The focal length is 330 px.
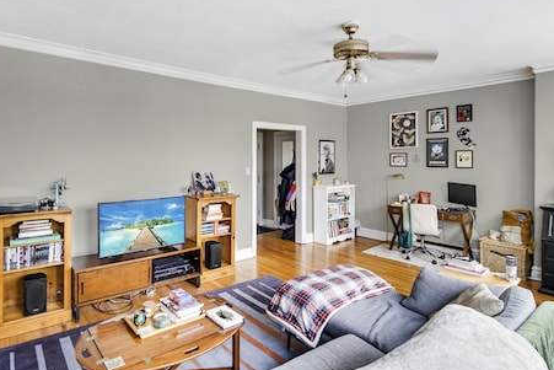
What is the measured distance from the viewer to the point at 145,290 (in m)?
3.43

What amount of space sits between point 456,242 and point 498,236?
74cm

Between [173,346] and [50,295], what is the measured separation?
1.96 metres

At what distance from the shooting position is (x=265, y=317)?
10.1ft

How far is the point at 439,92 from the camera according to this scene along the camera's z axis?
5.46 m

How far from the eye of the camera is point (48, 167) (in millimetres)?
3019

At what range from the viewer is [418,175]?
5769 millimetres

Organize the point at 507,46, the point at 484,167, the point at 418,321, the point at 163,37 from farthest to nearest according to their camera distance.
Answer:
the point at 484,167
the point at 507,46
the point at 163,37
the point at 418,321

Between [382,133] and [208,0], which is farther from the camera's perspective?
[382,133]

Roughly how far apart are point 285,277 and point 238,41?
278 centimetres

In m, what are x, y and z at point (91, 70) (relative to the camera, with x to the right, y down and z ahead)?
(-1.95, -1.20, 3.28)

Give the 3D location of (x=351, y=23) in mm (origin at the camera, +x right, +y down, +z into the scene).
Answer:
(590, -1308, 2780)

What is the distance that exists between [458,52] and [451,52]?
81 millimetres

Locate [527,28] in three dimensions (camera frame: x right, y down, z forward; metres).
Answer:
(2.15, -1.36, 3.14)

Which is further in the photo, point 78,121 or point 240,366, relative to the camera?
point 78,121

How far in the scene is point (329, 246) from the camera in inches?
227

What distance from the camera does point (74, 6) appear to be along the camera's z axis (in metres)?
2.34

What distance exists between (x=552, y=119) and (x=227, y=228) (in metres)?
4.07

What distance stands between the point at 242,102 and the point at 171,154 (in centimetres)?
137

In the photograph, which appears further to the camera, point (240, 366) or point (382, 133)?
point (382, 133)

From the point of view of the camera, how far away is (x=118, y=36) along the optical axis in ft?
9.56

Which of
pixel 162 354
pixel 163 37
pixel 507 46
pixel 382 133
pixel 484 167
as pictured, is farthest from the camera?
pixel 382 133

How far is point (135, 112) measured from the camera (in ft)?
12.0
